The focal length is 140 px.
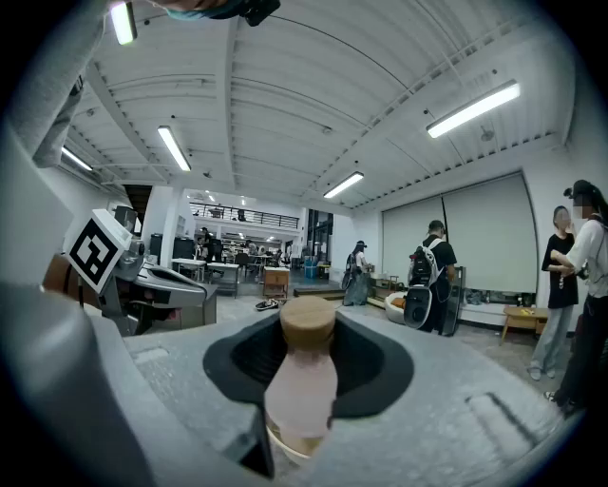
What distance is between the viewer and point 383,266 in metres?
3.914

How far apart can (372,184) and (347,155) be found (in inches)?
51.72

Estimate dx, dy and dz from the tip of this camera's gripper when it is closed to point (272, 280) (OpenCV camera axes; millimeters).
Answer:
(-908, 985, 3451)

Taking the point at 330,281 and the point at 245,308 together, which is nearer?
the point at 245,308

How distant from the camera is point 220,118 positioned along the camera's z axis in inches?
53.75

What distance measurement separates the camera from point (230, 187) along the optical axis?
11.738ft

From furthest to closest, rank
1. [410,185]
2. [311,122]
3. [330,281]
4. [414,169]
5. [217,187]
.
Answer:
[330,281] > [217,187] > [410,185] > [414,169] > [311,122]

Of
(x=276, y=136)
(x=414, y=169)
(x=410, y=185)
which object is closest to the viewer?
(x=276, y=136)

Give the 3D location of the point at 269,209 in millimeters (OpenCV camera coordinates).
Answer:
(-1945, -1536, 7042)

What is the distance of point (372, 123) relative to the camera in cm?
155.4

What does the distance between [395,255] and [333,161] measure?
2.926 meters

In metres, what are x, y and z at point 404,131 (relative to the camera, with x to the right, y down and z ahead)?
(1.411, -1.581, 1.553)

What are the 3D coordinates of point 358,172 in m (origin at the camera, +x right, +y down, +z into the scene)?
(0.903, -1.192, 2.320)

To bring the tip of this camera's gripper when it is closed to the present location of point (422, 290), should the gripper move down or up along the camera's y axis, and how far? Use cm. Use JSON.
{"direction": "down", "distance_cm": 50.1}

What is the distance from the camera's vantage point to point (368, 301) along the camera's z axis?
349.9 cm

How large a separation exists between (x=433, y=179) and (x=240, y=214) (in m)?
7.408

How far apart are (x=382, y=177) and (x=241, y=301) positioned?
432.6cm

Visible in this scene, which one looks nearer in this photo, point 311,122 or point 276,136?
point 311,122

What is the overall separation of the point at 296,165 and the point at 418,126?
7.427 feet

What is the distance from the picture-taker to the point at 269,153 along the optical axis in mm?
2403

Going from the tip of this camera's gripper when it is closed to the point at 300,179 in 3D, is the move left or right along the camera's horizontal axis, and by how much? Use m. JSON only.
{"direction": "left", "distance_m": 0.162}

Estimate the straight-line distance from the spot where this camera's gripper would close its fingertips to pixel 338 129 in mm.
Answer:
2393

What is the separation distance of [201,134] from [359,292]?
4.838 metres

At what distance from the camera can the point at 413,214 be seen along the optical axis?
3154 mm

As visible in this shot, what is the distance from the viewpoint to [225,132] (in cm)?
162.0

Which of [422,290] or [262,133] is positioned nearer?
[422,290]

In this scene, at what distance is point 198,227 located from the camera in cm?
631.1
